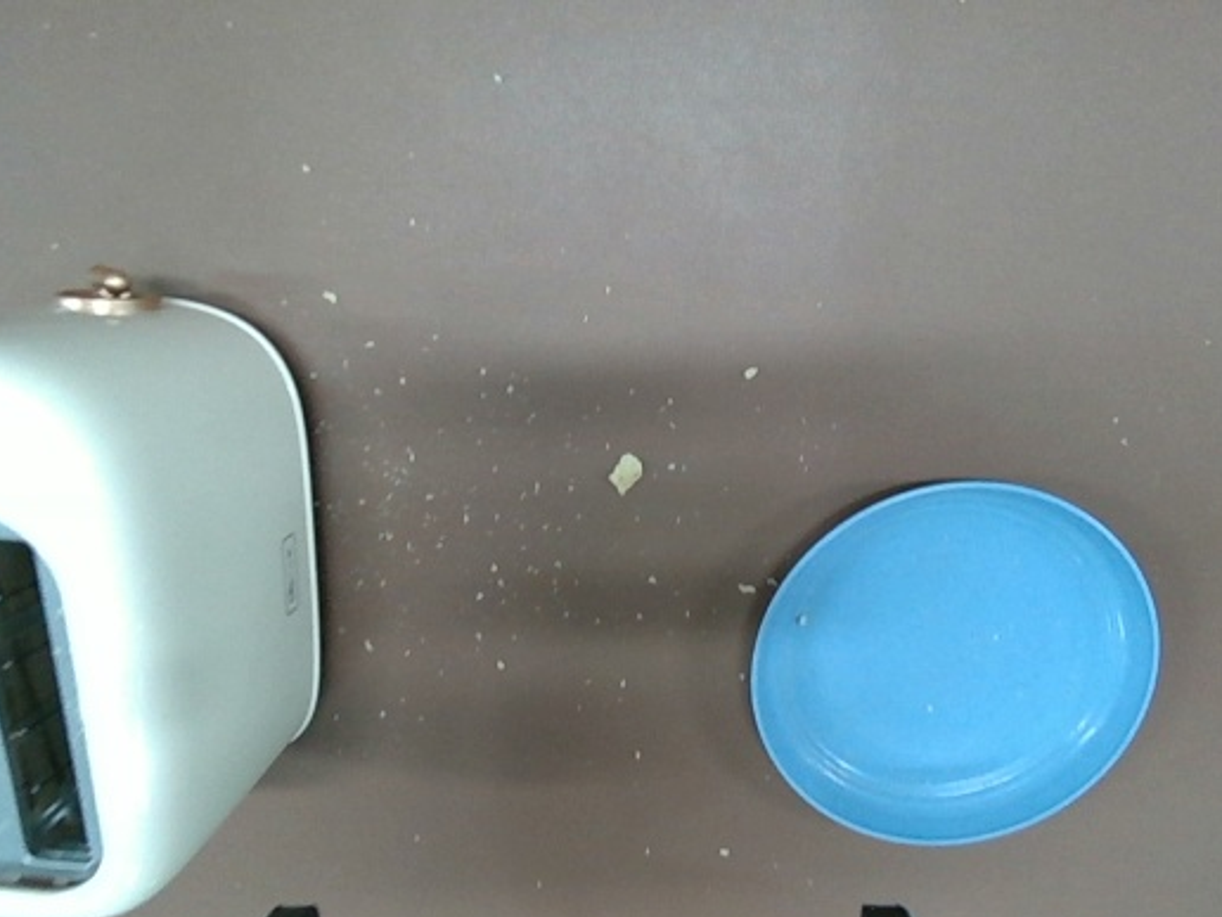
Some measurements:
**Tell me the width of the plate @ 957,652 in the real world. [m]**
0.197 metres

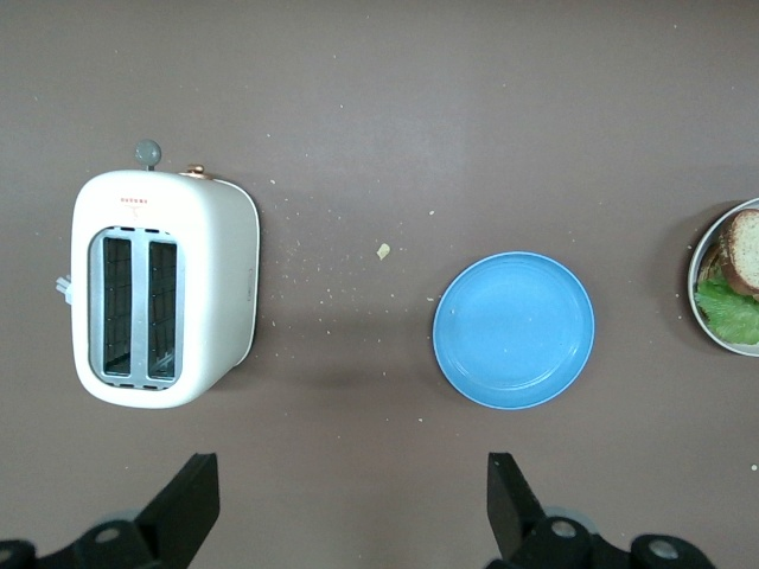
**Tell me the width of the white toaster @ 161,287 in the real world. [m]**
0.245 metres

